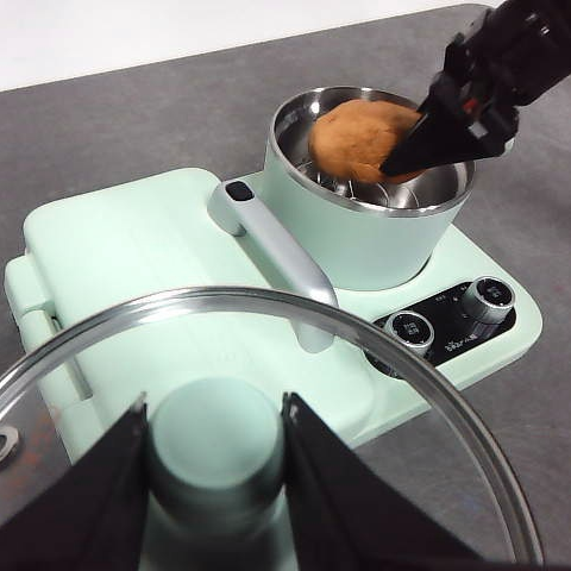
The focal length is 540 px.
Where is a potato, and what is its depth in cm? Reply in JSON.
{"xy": [362, 133], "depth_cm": 40.5}
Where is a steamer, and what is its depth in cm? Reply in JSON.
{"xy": [362, 238], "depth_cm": 38.1}
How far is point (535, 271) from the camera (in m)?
0.540
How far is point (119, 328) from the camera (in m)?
0.185
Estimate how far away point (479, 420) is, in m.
0.155
